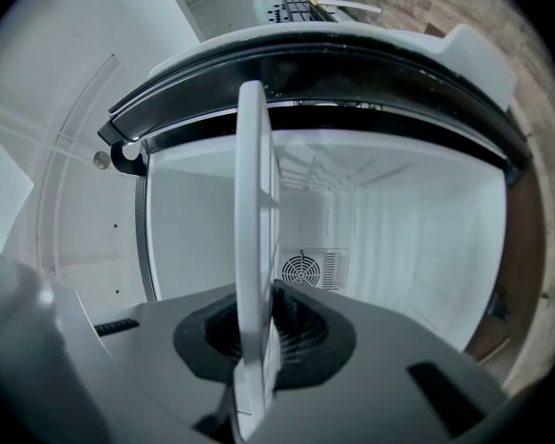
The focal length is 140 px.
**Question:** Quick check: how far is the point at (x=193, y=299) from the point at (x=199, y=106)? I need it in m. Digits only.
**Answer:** 0.108

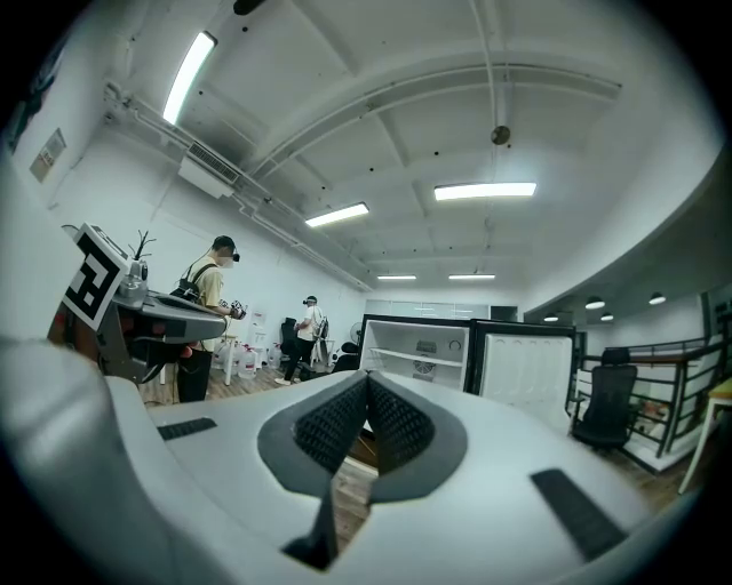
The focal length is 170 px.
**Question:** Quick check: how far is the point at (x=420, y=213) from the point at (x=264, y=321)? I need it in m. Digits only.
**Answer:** 3.974

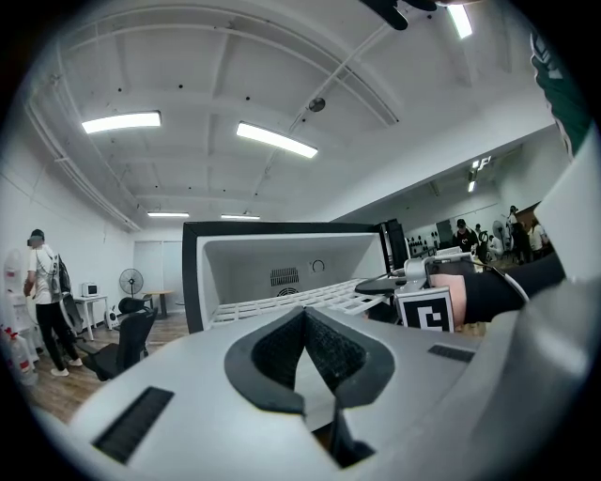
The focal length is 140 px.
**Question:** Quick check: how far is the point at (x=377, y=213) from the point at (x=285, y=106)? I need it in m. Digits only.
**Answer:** 4.216

